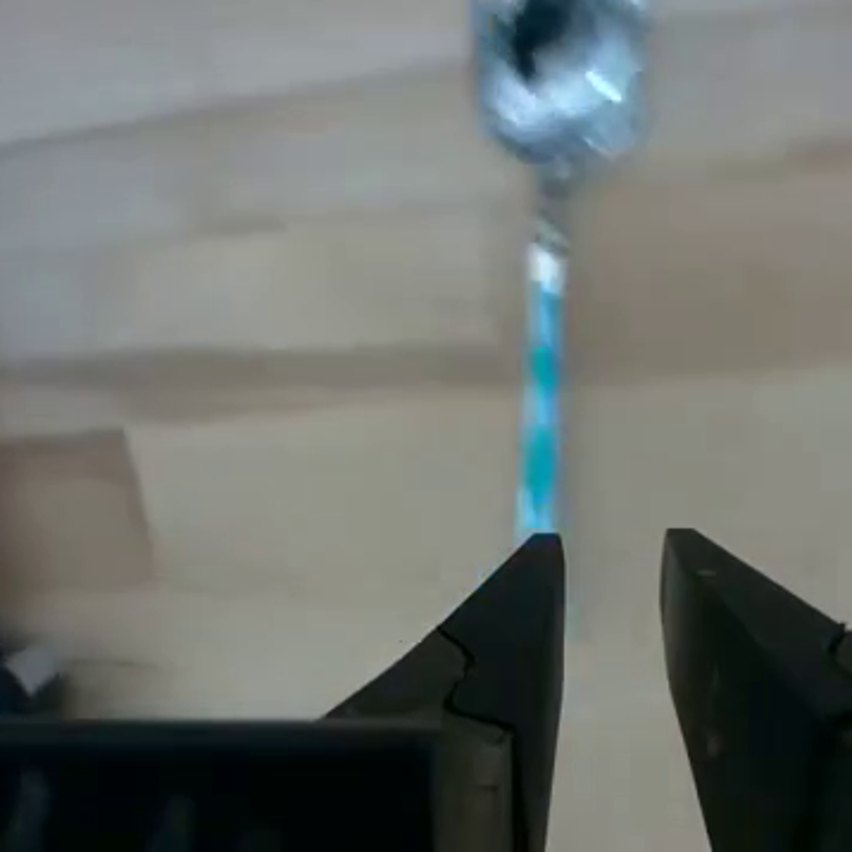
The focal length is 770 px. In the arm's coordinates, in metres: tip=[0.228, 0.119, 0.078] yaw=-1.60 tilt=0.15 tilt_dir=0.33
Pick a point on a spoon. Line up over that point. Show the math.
Spoon: pixel (536, 353)
Spot straight below the gripper: (582, 429)
Gap right in the image ≈ -0.012 m
Gap up in the image ≈ 0.021 m
Image right, in the arm's axes = (cos(yaw), sin(yaw)) = (cos(-1.60), sin(-1.60)) = (-0.029, -1.000)
Image up, in the arm's axes = (-sin(yaw), cos(yaw)) = (1.000, -0.029)
Move = gap right × image right + gap up × image up = -0.012 × (-0.029, -1.000) + 0.021 × (1.000, -0.029) = (0.021, 0.011) m
Goal = tip + move = (0.228, 0.119) + (0.021, 0.011) = (0.249, 0.130) m
Length of the move = √(0.021² + 0.011²) = 0.024 m
Already lined up (within 0.02 m)? 0.024 ≥ 0.02, so no
